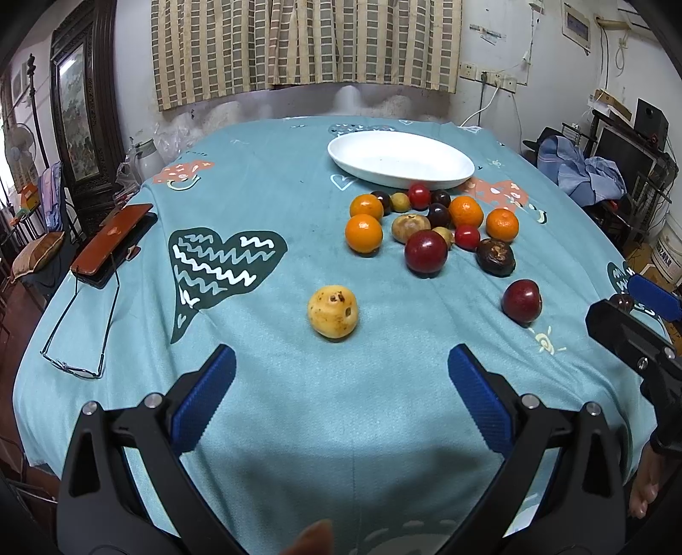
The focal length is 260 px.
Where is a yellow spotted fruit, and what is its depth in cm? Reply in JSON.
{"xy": [333, 312], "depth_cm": 17.9}
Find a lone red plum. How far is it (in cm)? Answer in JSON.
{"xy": [521, 299], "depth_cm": 18.4}
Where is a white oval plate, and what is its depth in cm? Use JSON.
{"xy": [462, 159], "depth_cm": 42.2}
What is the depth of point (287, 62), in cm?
81.1
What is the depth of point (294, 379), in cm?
16.8
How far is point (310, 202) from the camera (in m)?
0.338
